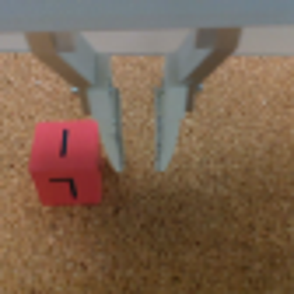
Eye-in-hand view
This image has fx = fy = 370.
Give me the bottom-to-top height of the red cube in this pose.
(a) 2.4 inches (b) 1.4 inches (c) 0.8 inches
(b) 1.4 inches

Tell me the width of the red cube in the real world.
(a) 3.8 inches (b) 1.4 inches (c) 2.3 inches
(b) 1.4 inches

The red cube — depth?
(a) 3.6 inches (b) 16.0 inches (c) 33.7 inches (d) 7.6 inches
(d) 7.6 inches

